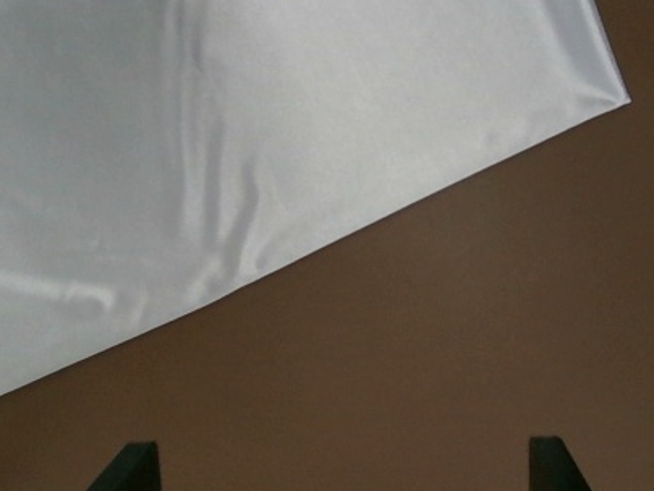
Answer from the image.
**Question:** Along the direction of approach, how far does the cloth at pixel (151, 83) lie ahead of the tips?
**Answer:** ~36.9 cm.

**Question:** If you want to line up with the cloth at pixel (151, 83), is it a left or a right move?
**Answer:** Left.

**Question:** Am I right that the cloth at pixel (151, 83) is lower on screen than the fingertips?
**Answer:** No.

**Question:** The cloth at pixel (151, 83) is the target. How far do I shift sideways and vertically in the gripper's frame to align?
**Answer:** 18.0 cm left and 13.0 cm up.

